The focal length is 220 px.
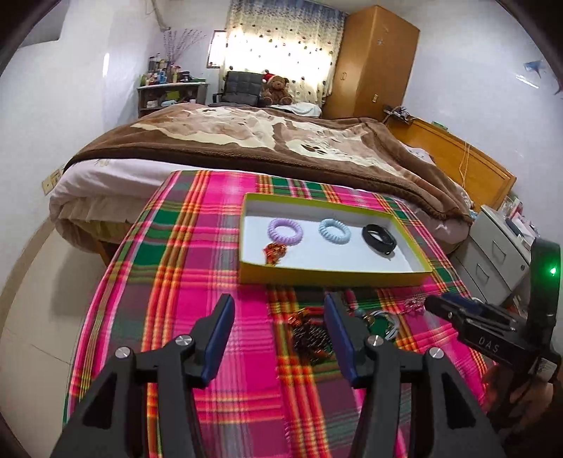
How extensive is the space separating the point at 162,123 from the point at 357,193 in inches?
32.96

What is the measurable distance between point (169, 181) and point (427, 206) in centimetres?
82.5

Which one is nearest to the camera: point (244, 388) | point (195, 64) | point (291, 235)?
point (244, 388)

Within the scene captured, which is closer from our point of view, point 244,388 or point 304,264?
point 244,388

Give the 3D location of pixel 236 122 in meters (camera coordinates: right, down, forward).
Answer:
(-0.229, -0.656, 1.037)

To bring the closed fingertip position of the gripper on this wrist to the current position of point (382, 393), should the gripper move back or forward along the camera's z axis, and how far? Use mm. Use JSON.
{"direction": "back", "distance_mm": 81}

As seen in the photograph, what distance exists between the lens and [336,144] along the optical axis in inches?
45.39

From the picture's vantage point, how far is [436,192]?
2.478 ft

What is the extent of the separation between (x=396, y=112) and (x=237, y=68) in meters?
1.826

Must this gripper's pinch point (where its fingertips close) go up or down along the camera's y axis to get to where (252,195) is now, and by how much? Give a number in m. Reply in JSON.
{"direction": "up", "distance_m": 0.107}

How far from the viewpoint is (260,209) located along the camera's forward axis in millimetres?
340

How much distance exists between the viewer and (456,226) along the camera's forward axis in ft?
2.286

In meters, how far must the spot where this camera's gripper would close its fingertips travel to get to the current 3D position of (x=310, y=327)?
0.083

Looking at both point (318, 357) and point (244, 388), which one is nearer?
point (244, 388)

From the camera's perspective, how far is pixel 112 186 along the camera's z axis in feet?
1.428

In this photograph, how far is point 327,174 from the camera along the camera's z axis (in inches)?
23.27

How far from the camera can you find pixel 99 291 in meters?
0.176

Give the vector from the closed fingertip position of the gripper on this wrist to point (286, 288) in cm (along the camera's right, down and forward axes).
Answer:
(1.0, 1.8, 11.2)

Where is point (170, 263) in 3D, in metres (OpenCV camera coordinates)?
(-0.128, 0.025, 0.233)

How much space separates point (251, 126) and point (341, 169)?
670 mm

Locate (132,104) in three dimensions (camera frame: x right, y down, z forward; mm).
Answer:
(-1494, -1416, 1497)

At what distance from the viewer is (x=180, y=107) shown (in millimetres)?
1154

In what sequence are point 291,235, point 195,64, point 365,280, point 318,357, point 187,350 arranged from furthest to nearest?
point 195,64
point 291,235
point 365,280
point 318,357
point 187,350

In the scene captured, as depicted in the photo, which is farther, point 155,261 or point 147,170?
point 147,170

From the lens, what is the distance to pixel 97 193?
16.96 inches

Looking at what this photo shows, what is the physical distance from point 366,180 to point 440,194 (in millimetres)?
463

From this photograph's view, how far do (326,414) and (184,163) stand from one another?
0.607 m
